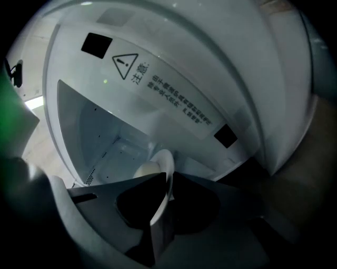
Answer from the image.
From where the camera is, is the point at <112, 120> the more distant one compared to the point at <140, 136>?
no
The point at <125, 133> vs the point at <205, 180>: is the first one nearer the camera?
no
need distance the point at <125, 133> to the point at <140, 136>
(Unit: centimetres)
around 7.8 cm
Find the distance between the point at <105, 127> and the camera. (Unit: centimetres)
around 22.9 cm
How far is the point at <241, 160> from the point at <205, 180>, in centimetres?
around 4.9 cm
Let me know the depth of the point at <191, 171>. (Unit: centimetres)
around 11.3 cm
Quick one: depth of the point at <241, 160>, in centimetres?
around 7.0 cm
